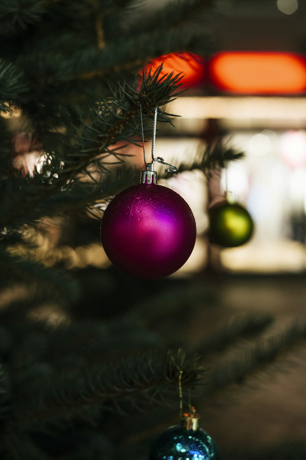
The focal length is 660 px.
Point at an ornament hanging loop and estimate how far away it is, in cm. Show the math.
Location: (157, 159)
Edge pixels: (141, 102), (156, 182)
Size in pixels = √((156 - 141)² + (182 - 102)²) = 81 px
Physical size ≈ 6.6 cm
Depth = focal length · physical size / size in pixels = 660 · 6.6 / 81 = 53.8 cm
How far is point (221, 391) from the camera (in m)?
0.721
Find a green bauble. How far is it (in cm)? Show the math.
Location: (229, 225)
Edge pixels: (214, 206), (244, 243)
Size in pixels = √((244 - 214)² + (243 - 206)²) = 48 px
Physical size ≈ 5.7 cm
Depth = focal length · physical size / size in pixels = 660 · 5.7 / 48 = 78.4 cm
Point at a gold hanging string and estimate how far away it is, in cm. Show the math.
Location: (180, 394)
Edge pixels: (180, 370), (180, 418)
Size in pixels = 418 - 370 = 48 px
Physical size ≈ 4.0 cm
Depth = focal length · physical size / size in pixels = 660 · 4.0 / 48 = 55.0 cm
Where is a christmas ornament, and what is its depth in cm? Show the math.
Location: (148, 226)
Edge pixels: (146, 278), (157, 108)
Size in pixels = √((157 - 146)² + (278 - 108)²) = 170 px
Physical size ≈ 13.0 cm
Depth = focal length · physical size / size in pixels = 660 · 13.0 / 170 = 50.5 cm
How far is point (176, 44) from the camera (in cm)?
65.6
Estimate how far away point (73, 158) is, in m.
0.525
